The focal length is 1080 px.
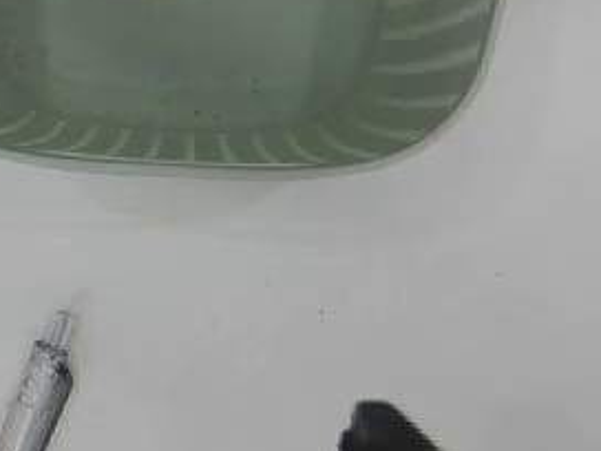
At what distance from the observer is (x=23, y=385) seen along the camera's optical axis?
0.329 m

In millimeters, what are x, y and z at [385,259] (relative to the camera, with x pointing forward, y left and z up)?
(346, -26, -11)

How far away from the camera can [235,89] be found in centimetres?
33.4

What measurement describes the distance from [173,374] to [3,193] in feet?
0.259

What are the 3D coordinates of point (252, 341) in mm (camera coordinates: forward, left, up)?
(343, 15, -37)

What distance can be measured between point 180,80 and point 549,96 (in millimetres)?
114

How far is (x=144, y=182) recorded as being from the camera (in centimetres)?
33.8

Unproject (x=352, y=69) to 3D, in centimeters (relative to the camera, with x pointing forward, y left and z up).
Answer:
(33.4, -1.5, 4.7)

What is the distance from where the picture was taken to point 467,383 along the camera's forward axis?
1.147ft

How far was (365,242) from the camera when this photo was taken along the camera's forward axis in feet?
1.133

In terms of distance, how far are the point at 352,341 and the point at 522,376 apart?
0.174ft

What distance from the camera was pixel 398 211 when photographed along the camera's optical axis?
34.6cm

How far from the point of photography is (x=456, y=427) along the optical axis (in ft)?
1.148

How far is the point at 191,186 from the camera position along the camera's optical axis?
0.339 metres

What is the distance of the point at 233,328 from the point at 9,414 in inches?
2.96

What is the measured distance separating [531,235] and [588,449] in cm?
6.9

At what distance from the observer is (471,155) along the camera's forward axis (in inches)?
13.67

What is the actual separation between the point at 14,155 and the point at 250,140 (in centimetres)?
9.7
